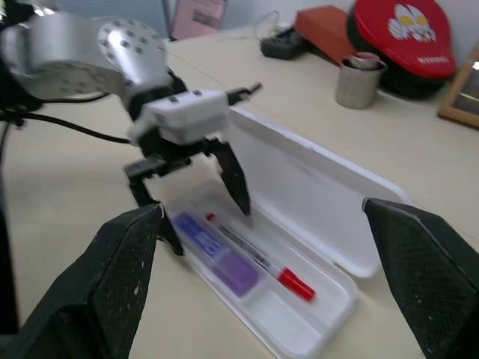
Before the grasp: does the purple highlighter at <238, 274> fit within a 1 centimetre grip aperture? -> nope
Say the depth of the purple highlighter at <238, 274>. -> 27.0 centimetres
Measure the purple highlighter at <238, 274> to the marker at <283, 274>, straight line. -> 4.1 centimetres
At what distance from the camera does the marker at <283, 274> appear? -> 26.7 centimetres
